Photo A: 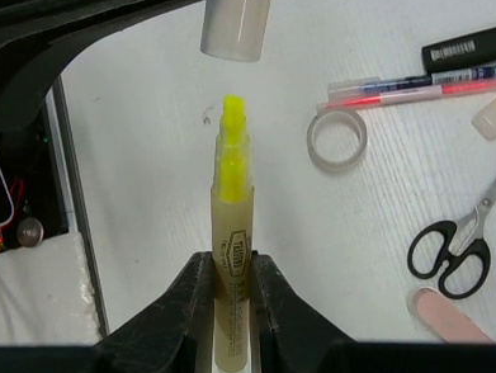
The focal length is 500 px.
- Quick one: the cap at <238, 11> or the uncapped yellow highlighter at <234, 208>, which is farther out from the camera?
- The uncapped yellow highlighter
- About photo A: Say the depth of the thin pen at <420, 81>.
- 41.0 cm
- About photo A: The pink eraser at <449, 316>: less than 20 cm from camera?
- No
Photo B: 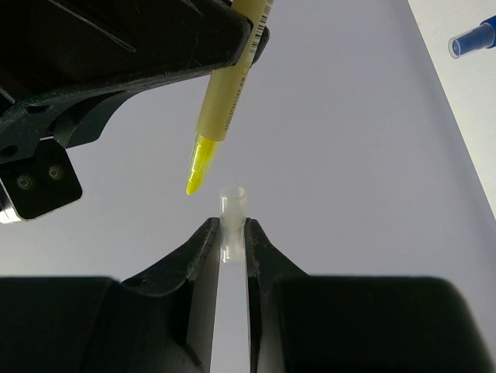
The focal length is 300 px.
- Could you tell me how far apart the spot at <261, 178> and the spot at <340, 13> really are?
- 36.4 cm
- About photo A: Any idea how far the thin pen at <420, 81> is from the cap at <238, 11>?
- 35.2 cm
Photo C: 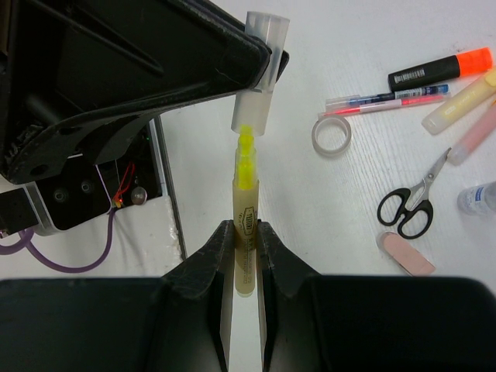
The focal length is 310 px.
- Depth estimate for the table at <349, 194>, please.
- 38.6 cm
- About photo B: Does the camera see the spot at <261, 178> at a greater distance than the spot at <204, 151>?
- Yes
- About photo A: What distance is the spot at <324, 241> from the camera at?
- 41.8 cm
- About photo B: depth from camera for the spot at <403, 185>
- 57.7 cm
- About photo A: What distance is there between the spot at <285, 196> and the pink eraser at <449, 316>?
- 15.9 cm
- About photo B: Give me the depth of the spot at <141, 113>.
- 60.7 cm
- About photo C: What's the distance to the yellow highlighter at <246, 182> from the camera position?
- 11.9 cm
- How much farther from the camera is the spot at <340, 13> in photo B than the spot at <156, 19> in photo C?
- 49.9 cm
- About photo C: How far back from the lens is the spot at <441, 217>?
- 35.0 cm
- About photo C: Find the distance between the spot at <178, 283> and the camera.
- 7.4 cm
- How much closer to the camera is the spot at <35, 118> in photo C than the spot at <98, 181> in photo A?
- 35.7 cm
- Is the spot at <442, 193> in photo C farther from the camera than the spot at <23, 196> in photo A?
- No
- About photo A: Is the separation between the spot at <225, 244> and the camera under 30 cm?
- Yes
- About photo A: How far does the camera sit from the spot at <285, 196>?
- 43.1 cm
